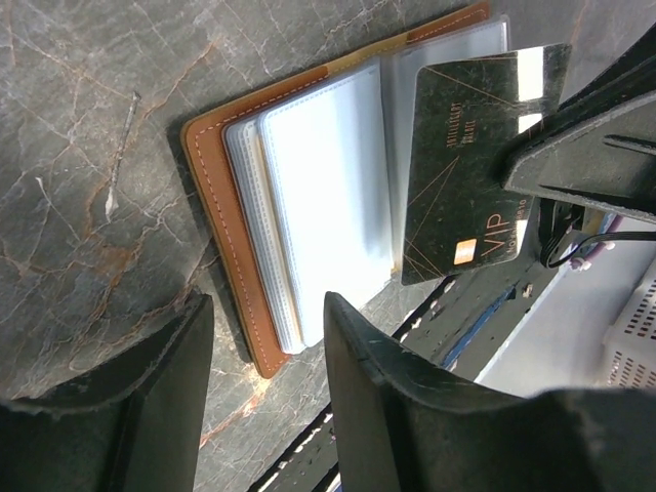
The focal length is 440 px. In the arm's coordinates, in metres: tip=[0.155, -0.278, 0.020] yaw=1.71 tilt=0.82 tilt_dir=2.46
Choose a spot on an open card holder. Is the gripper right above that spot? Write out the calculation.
Open card holder: pixel (214, 195)
Going straight down, the gripper lands at: (252, 294)
Gap right in the picture ≈ -0.014 m
Gap up in the picture ≈ 0.038 m
Picture right, in the arm's axes = (cos(yaw), sin(yaw)) = (cos(1.71), sin(1.71)) = (-0.139, 0.990)
Picture up, in the arm's axes = (-sin(yaw), cos(yaw)) = (-0.990, -0.139)
Move = gap right × picture right + gap up × picture up = -0.014 × (-0.139, 0.990) + 0.038 × (-0.990, -0.139) = (-0.036, -0.019) m
New position = tip + move = (0.155, -0.278) + (-0.036, -0.019) = (0.119, -0.297) m
Length of the move = √((-0.036)² + (-0.019)²) = 0.041 m
Lined up (within 0.02 m)? 0.041 ≥ 0.02, so no
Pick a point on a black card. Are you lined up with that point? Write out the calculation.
Black card: pixel (469, 169)
Going straight down, the gripper lands at: (252, 294)
Gap right in the picture ≈ 0.070 m
Gap up in the picture ≈ 0.041 m
Picture right, in the arm's axes = (cos(yaw), sin(yaw)) = (cos(1.71), sin(1.71)) = (-0.139, 0.990)
Picture up, in the arm's axes = (-sin(yaw), cos(yaw)) = (-0.990, -0.139)
Move = gap right × picture right + gap up × picture up = 0.070 × (-0.139, 0.990) + 0.041 × (-0.990, -0.139) = (-0.050, 0.064) m
New position = tip + move = (0.155, -0.278) + (-0.050, 0.064) = (0.105, -0.214) m
Length of the move = √((-0.050)² + 0.064²) = 0.081 m
Lined up (within 0.02 m)? 0.081 ≥ 0.02, so no
